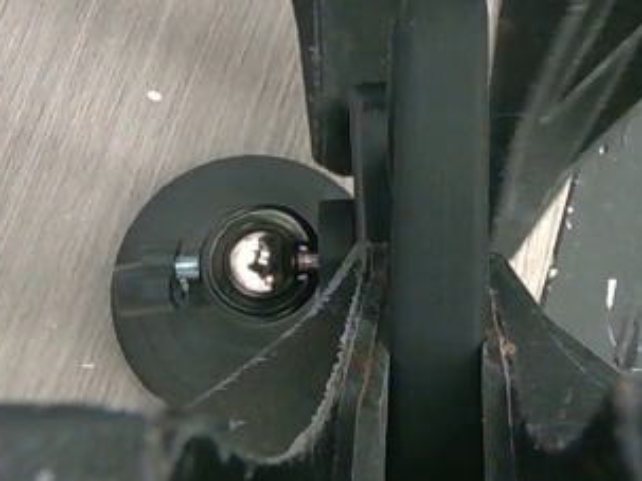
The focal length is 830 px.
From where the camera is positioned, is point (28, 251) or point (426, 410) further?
point (28, 251)

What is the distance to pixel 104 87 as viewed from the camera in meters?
0.365

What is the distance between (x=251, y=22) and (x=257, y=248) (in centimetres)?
21.4

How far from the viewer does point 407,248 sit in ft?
0.357

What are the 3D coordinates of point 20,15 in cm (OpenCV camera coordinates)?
(-12.6, -9.6, 36.5)

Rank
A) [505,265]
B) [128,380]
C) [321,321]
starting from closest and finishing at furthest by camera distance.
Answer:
[321,321] → [505,265] → [128,380]

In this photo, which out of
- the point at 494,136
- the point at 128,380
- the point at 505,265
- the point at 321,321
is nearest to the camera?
the point at 321,321

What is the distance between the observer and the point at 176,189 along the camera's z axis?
14.18 inches

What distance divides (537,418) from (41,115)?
1.076 ft

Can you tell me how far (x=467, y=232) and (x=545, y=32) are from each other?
55mm

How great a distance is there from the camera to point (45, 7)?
0.367m

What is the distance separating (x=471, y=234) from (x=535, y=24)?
0.056 metres

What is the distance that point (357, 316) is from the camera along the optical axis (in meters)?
0.104

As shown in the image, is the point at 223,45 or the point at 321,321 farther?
the point at 223,45

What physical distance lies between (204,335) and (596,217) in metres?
0.182

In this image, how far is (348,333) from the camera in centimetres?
9.8

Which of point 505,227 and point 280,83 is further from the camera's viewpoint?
point 280,83

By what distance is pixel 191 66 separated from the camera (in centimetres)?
36.9

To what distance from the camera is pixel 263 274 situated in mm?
184

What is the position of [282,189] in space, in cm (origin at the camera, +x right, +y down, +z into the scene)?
(-1.6, -2.2, 36.3)

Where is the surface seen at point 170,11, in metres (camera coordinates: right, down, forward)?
(-0.066, -0.101, 0.371)

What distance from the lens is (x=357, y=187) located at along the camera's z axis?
17.2 centimetres
